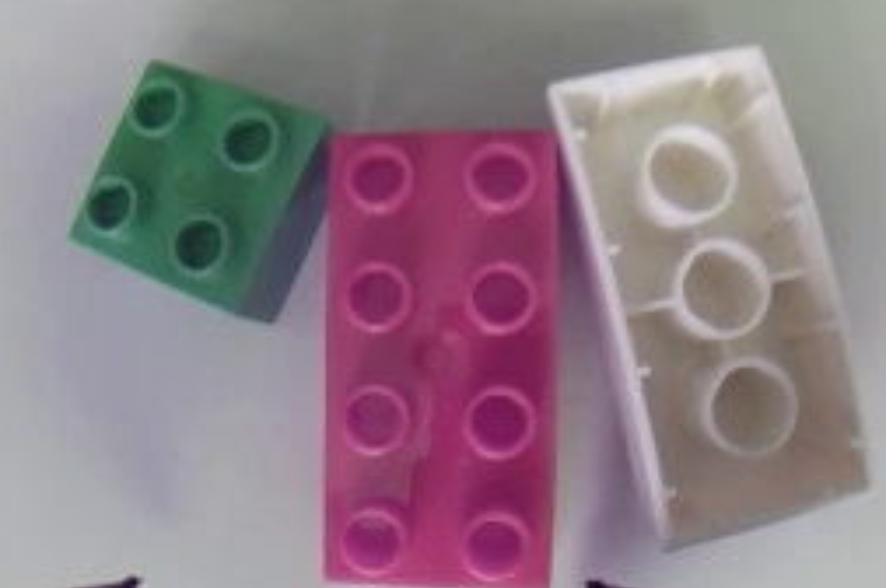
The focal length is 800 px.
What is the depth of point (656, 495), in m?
0.097
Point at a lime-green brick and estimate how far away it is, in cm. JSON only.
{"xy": [204, 197], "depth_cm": 11.2}
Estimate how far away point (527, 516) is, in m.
0.101
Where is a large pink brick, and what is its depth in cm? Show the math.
Location: (439, 194)
Opposite edges: (437, 585), (444, 133)
Size in the image = √((444 − 437)² + (585 − 133)²) = 452 px
Actual size ≈ 6.0 cm
Depth = focal length × actual size ÷ size in the image = 800 × 6.0 ÷ 452 = 10.6 cm
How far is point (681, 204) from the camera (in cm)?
9.7
